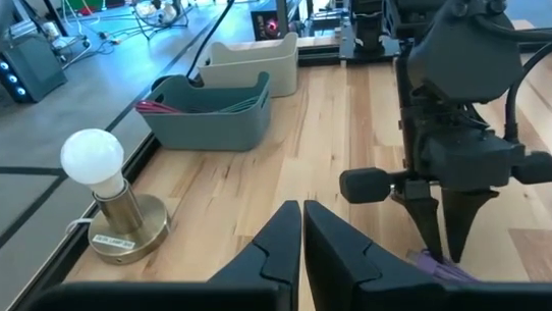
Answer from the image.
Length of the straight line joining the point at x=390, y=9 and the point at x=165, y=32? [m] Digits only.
4.31

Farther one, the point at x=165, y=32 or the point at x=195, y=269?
point at x=165, y=32

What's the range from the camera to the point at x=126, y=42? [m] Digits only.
4.04

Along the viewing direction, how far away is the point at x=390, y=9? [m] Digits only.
0.30

